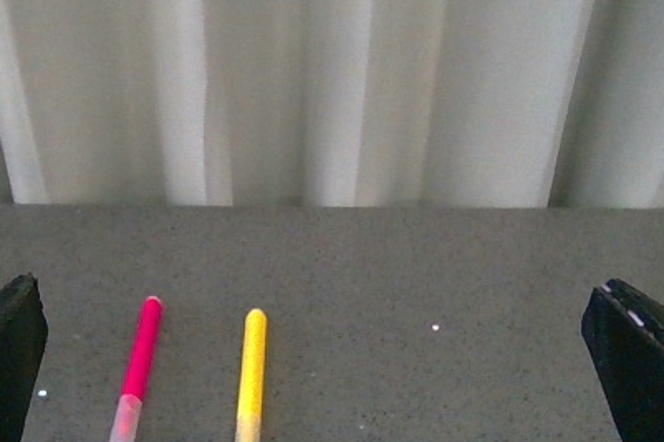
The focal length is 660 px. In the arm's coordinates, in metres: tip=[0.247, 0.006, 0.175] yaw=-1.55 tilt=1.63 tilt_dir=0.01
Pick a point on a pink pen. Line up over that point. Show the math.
Pink pen: pixel (136, 371)
Where the gripper would land: below the picture
Gap right in the picture ~ -0.094 m
Gap up in the picture ~ 0.257 m
Picture right, in the arm's axes = (cos(yaw), sin(yaw)) = (cos(-1.55), sin(-1.55)) = (0.021, -1.000)
Picture up, in the arm's axes = (-sin(yaw), cos(yaw)) = (1.000, 0.021)
Move = gap right * picture right + gap up * picture up = -0.094 * (0.021, -1.000) + 0.257 * (1.000, 0.021) = (0.255, 0.099) m
New position = tip + move = (0.247, 0.006) + (0.255, 0.099) = (0.502, 0.105) m
Length of the move = sqrt(0.255**2 + 0.099**2) = 0.274 m
Already lined up (within 0.02 m)? 0.274 >= 0.02, so no
